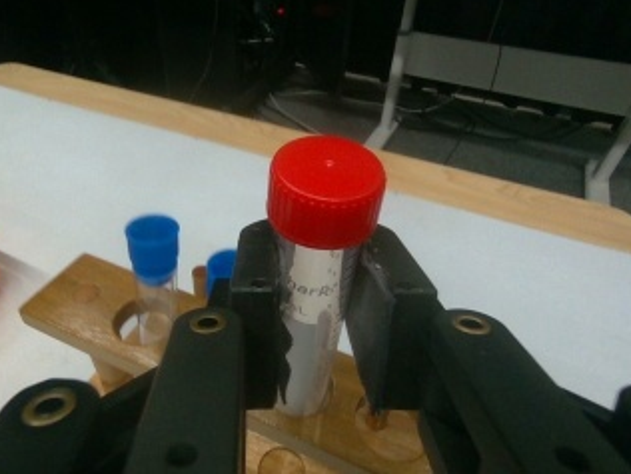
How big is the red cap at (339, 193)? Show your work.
True size ≈ 1.7 cm
Endpoints: (270, 188), (382, 197)
Apparent size = √((382 − 270)² + (197 − 188)²) = 112 px
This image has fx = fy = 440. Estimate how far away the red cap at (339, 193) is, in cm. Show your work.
Depth = focal length × true size / apparent size = 440 × 1.7 / 112 = 6.7 cm
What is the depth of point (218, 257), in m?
0.12
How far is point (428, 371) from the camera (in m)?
0.07
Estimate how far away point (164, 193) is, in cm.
36.1
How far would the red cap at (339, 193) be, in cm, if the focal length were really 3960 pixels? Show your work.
Depth = focal length × true size / apparent size = 3960 × 1.7 / 112 = 60.1 cm
